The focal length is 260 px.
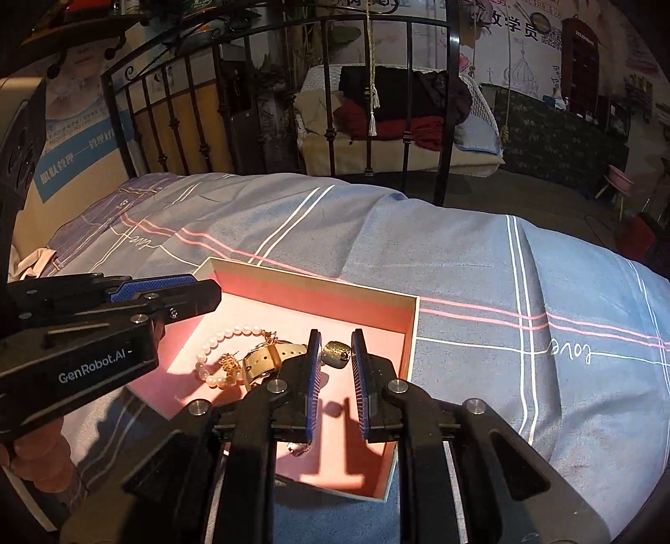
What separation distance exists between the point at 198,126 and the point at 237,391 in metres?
0.86

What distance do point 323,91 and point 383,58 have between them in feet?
3.19

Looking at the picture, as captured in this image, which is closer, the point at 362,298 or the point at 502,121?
the point at 362,298

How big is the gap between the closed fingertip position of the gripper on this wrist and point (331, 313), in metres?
0.10

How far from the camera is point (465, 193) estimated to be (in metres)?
1.40

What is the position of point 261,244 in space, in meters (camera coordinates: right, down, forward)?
(-0.090, -0.033, 0.312)

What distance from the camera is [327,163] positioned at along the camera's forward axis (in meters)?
1.17

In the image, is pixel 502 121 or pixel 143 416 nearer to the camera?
pixel 143 416

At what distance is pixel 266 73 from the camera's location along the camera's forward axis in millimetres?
1576

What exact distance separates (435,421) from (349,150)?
1216mm

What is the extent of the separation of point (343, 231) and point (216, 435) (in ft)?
0.93

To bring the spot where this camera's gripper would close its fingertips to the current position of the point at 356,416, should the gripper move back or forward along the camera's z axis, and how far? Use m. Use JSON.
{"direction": "forward", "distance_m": 0.037}

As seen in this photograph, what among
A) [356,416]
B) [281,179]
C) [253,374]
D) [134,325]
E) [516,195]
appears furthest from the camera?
[516,195]

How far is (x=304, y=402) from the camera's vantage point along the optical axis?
73 millimetres

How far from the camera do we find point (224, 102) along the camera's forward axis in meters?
0.64

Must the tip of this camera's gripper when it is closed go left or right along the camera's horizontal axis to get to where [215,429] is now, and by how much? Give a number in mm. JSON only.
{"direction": "left", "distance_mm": 36}

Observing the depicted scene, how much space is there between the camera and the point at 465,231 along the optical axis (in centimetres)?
31.1

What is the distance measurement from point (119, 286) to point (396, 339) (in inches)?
8.22

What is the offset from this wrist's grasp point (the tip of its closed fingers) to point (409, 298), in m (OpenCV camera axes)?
(0.057, -0.015, 0.062)

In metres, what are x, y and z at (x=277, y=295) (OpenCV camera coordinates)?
(-0.052, 0.023, 0.235)

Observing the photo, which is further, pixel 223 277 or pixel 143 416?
pixel 223 277

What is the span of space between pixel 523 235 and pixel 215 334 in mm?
404

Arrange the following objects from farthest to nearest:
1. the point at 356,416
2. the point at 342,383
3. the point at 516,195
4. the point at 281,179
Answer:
the point at 516,195
the point at 281,179
the point at 342,383
the point at 356,416

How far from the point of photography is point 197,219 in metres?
0.36

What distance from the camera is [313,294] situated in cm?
22.0

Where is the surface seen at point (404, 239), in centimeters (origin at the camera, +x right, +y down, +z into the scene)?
(8.6, -3.7, 30.5)

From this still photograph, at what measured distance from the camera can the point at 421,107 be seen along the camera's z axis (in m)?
1.10
